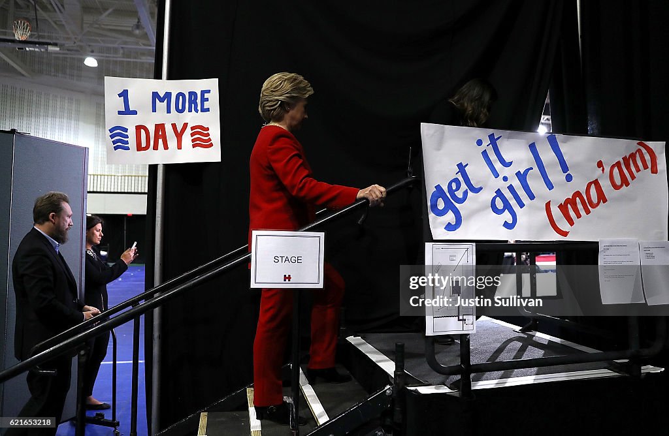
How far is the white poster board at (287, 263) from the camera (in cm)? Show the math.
Edges: (250, 258), (324, 258)
Physical size ≈ 27.2 cm
Size in pixels = 324 − 250 = 74 px
Focal length ≈ 470 px
Distance = focal length × physical size / size in pixels = 470 × 27.2 / 74 = 172.8 cm
